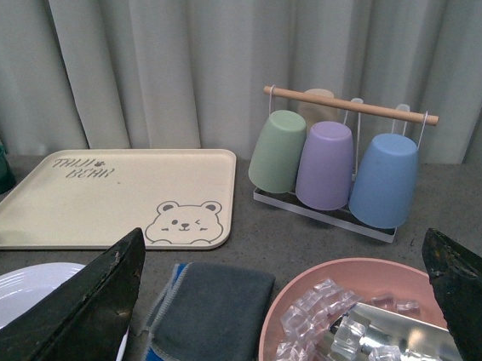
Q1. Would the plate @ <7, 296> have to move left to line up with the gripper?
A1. no

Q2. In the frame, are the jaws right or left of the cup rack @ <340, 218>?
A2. left

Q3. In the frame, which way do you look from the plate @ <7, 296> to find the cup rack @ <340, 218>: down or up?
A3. up

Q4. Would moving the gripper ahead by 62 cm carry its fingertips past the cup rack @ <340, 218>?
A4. yes

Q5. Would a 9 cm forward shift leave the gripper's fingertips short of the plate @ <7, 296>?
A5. yes

